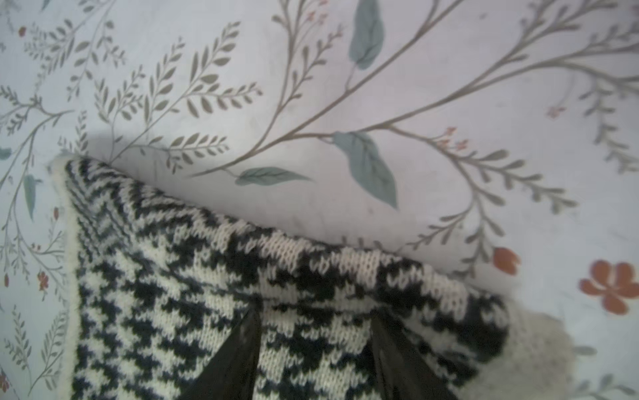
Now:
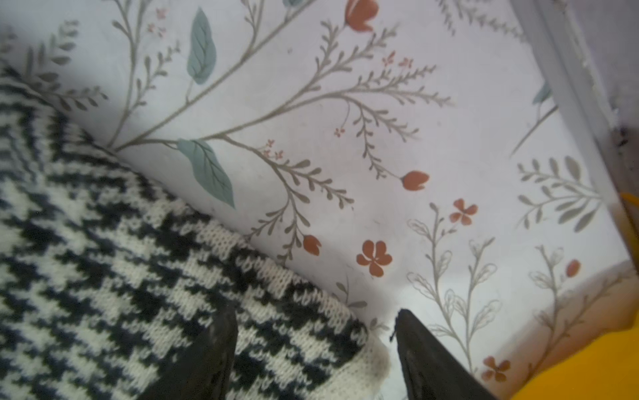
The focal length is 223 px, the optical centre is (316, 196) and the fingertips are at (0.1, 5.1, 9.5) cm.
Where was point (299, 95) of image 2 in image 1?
[495, 68]
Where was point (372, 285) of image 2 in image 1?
[606, 324]
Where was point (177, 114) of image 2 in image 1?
[334, 104]
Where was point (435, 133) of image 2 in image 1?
out of view
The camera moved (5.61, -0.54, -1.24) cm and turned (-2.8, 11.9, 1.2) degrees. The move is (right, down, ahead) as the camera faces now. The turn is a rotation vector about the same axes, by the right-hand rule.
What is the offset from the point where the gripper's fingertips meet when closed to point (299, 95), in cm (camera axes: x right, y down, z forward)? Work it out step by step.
Match in image 1: (495, 68)
Lens distortion: small
With the camera's turn undone = (495, 68) rotated by (2.8, -11.9, -1.2) degrees = (430, 68)
Shift in x = 430 - 299 = 131 px
Pixels from centre = 430 - 316 = 114 px
Depth = (focal length * move right - pixels from centre * move ahead) / shift = (223 * 5.61 - 114 * (-1.24)) / 131 = (1251.03 - (-141.36)) / 131 = 1392.39 / 131 = 10.6 cm
Right of the camera ~ -0.8 cm
Down from the camera ~ -4.5 cm
From the fingertips = (right, down, depth) - fingertips = (-0.8, -4.5, 10.6) - (0.1, 5.1, 9.5) = (-0.9, -9.6, 1.1) cm
Between the fingers? no
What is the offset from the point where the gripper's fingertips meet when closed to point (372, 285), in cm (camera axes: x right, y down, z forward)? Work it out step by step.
Match in image 1: (606, 324)
Lens distortion: small
With the camera's turn undone = (606, 324) rotated by (2.8, -11.9, -1.2) degrees = (504, 282)
Shift in x = 504 - 372 = 132 px
Pixels from centre = 504 - 316 = 188 px
Depth = (focal length * move right - pixels from centre * move ahead) / shift = (223 * 5.61 - 188 * (-1.24)) / 132 = (1251.03 - (-233.12)) / 132 = 1484.15 / 132 = 11.2 cm
Right of the camera ~ 2.8 cm
Down from the camera ~ 4.2 cm
From the fingertips = (right, down, depth) - fingertips = (2.8, 4.2, 11.2) - (0.1, 5.1, 9.5) = (2.7, -0.9, 1.7) cm
Between the fingers? no
